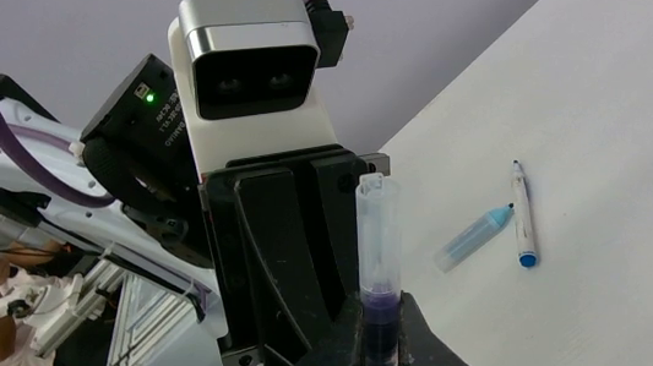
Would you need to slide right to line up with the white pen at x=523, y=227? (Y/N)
Y
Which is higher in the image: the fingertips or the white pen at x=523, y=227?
The white pen at x=523, y=227 is higher in the image.
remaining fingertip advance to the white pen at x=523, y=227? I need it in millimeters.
Roughly 229 millimeters.
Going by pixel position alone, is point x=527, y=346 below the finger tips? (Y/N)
Y.
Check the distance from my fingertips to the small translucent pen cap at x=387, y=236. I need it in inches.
1.6 inches from the fingertips.
